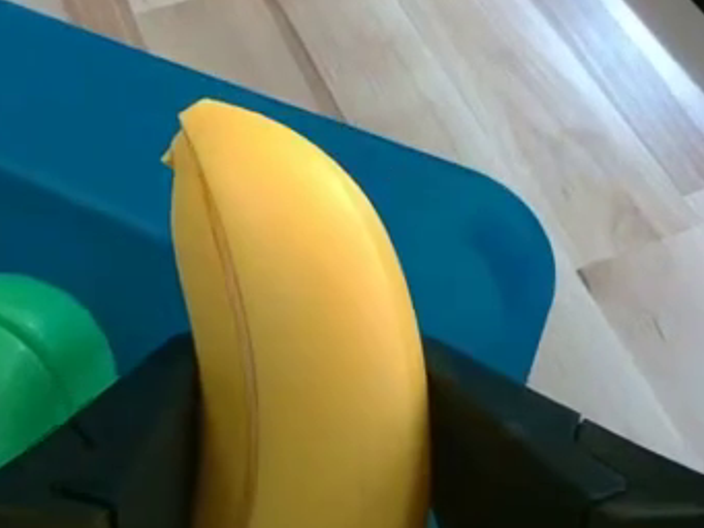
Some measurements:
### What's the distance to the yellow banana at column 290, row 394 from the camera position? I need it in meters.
0.082

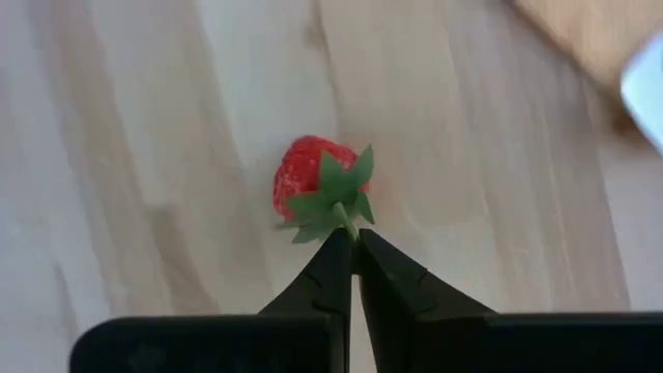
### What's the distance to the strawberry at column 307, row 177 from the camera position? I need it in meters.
0.118

